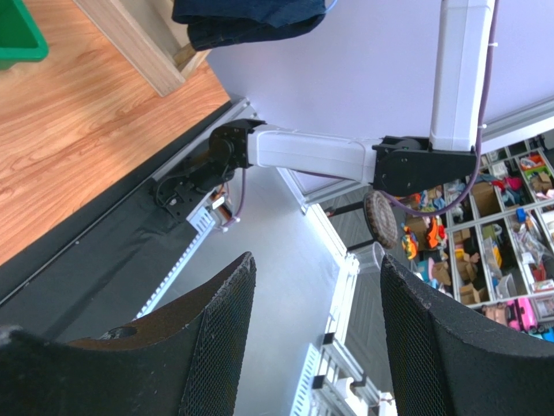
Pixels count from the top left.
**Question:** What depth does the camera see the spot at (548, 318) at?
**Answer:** 357.3 centimetres, roughly.

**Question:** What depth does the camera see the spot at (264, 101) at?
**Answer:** 88.8 centimetres, roughly.

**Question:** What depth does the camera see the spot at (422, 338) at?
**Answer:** 8.3 centimetres, roughly.

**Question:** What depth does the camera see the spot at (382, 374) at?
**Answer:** 290.3 centimetres, roughly.

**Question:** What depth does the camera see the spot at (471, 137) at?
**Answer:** 42.4 centimetres, roughly.

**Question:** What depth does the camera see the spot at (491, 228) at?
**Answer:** 454.7 centimetres, roughly.

